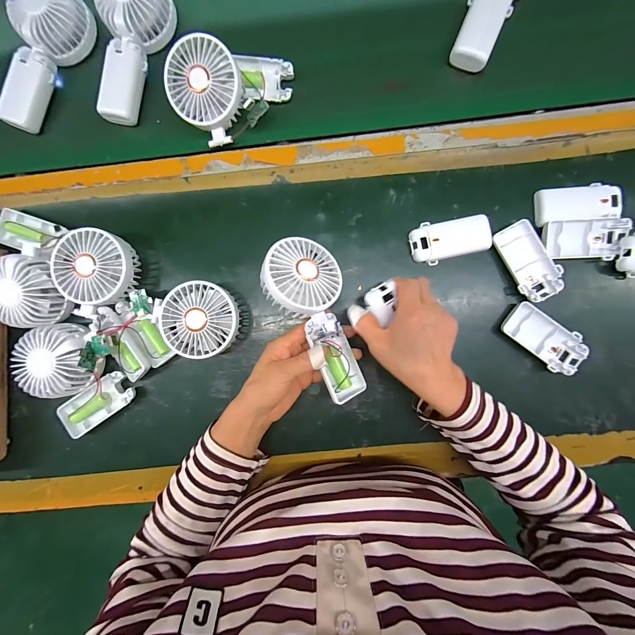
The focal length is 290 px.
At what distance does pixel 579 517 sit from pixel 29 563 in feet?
6.928

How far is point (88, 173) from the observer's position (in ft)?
1.227

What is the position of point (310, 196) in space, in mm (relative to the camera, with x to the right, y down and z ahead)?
(-8, -152, 360)

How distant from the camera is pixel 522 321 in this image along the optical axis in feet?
1.117

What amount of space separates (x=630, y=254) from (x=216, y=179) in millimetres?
500

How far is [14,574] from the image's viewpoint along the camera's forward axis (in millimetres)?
1302

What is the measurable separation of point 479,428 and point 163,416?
361 millimetres

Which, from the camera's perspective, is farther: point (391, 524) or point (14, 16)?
point (14, 16)

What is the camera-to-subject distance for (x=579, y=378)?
0.349m

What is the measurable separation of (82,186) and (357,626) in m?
0.527

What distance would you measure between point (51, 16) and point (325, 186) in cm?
39.0

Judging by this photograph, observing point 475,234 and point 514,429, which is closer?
point 514,429

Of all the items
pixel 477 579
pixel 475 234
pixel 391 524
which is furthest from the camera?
pixel 475 234

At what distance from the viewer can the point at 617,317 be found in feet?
1.142

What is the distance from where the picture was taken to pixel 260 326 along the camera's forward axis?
0.359 metres

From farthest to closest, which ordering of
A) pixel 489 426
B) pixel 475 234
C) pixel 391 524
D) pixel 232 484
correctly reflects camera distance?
pixel 475 234 > pixel 232 484 > pixel 489 426 > pixel 391 524

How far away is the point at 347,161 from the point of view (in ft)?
1.166

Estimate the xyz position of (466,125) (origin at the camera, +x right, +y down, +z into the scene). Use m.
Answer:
(0.185, -0.237, 0.354)

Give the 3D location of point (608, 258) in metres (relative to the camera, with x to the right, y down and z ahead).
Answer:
(0.345, -0.070, 0.340)

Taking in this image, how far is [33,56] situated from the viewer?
0.358 meters

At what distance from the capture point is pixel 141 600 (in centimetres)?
24.0

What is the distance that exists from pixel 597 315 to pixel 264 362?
15.83 inches

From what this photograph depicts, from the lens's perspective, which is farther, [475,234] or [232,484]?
[475,234]
